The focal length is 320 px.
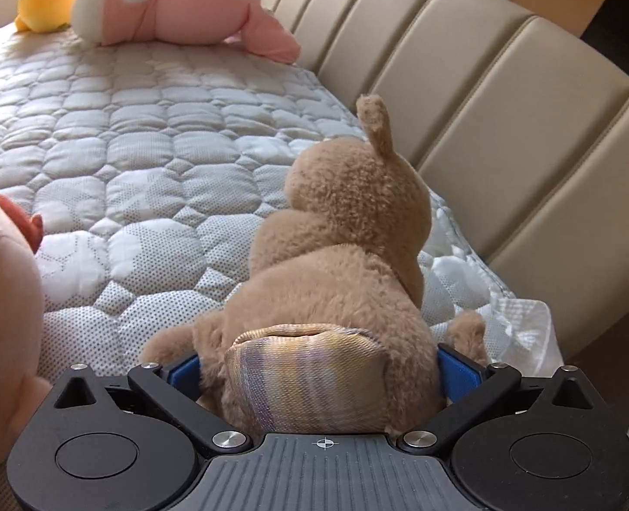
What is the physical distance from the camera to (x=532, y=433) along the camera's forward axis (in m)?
0.052

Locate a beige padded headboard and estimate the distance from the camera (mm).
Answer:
(518,123), 347 mm

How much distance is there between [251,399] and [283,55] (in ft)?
2.411

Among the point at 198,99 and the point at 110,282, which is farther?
the point at 198,99

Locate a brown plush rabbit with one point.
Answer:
[345,249]

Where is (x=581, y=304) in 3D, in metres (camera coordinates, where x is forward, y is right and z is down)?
(0.301, 0.333, 0.058)

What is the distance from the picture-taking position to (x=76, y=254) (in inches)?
7.26

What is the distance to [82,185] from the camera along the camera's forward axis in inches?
8.90

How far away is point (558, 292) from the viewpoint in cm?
32.5

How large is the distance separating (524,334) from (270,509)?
13.84 inches

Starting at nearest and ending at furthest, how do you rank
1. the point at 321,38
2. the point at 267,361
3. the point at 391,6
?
the point at 267,361, the point at 391,6, the point at 321,38

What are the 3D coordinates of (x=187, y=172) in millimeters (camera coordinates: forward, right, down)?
(281, -119, -78)

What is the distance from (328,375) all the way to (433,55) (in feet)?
1.756

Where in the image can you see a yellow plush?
(46, 4)

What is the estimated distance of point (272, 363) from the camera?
8.8cm

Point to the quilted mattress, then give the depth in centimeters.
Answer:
[149, 153], 28.1 centimeters

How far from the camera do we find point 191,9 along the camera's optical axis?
1.501 feet

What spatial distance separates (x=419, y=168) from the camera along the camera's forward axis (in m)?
0.489

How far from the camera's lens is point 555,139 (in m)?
0.309

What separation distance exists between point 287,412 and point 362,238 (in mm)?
87

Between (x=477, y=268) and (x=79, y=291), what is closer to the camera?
(x=79, y=291)

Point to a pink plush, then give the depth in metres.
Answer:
(180, 14), 0.457 metres
